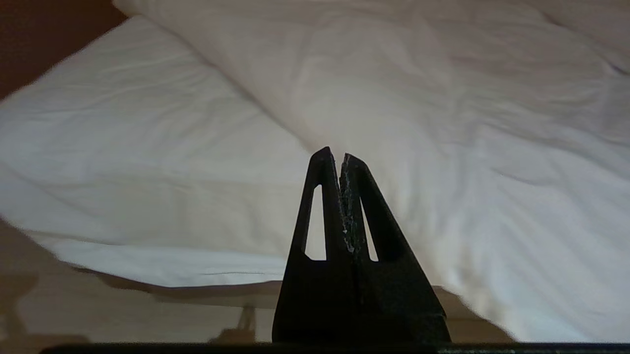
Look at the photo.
> What distance separates pixel (184, 304) from the camera in centimeters?
86.2 cm
> How far away does the duvet located at (443, 123) sit from the point where this was shot in centimeters?
47.5 cm
> Give an estimate of the distance between the duvet located at (443, 123) and pixel (149, 91). (Unit: centimeters)
50.6 cm
